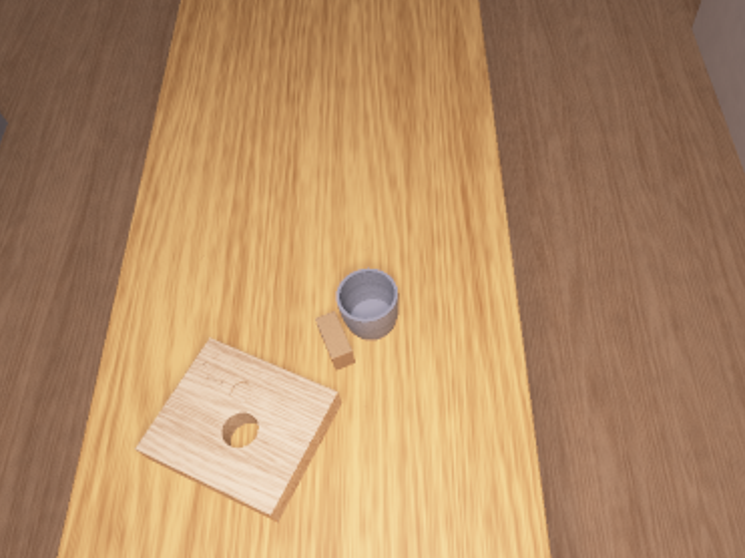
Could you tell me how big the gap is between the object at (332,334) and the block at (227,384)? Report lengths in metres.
0.037 meters

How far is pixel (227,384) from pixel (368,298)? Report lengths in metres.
0.226 meters

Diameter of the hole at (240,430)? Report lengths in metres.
0.045 meters

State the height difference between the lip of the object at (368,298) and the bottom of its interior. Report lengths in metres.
0.065 meters

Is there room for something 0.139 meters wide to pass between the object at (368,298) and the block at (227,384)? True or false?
False

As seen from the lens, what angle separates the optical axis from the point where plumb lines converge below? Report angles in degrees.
32°

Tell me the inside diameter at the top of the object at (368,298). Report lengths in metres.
0.073 meters

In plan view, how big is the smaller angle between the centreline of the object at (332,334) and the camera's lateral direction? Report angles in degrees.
68°

